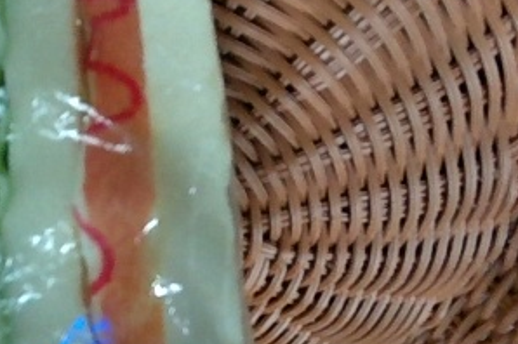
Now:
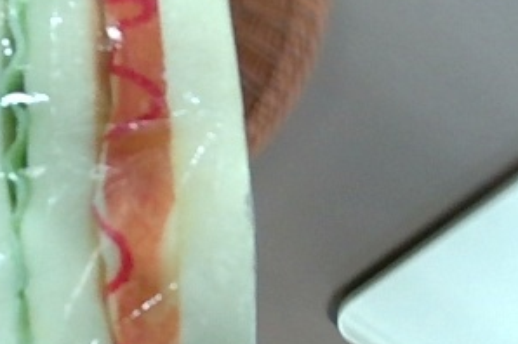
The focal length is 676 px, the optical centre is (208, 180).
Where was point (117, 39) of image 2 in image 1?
moved
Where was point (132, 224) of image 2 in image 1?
moved
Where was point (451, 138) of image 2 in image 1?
out of view
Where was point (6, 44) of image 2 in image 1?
moved
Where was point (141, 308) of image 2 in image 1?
moved
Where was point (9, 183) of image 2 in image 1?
moved
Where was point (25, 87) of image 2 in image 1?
moved
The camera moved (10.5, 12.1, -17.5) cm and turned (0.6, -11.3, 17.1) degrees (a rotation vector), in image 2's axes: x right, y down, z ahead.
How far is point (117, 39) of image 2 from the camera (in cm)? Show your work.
Match in image 1: it moved, so can't triangulate
Depth by eye ≈ 11.4 cm
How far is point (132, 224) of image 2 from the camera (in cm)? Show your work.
Match in image 1: it moved, so can't triangulate
Depth by eye ≈ 10.6 cm
